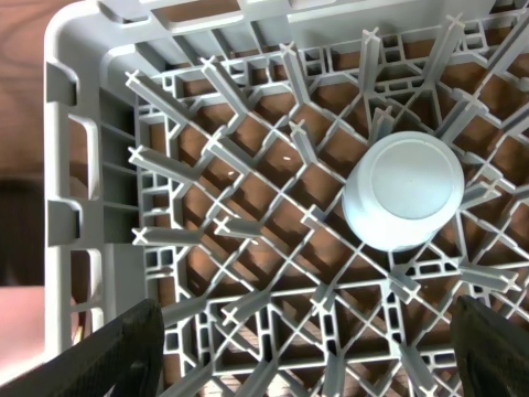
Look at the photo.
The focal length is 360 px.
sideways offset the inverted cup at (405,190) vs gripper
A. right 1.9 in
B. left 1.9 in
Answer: A
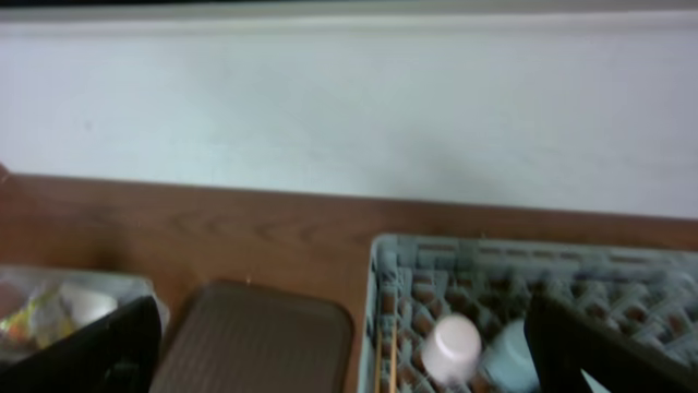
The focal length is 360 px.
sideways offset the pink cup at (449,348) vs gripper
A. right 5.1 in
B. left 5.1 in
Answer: A
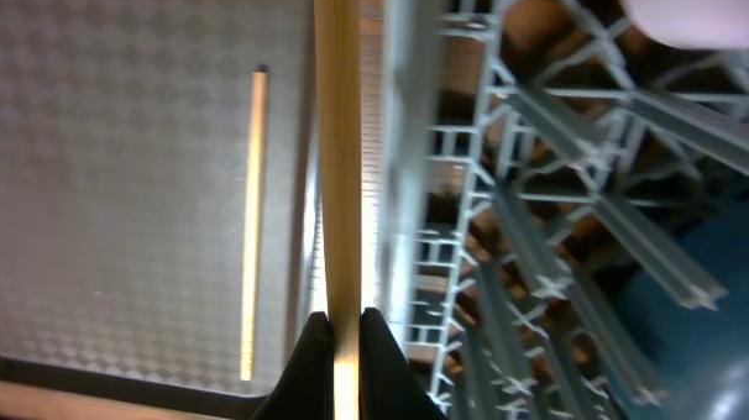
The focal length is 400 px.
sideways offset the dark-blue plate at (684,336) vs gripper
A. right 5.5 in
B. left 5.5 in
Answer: A
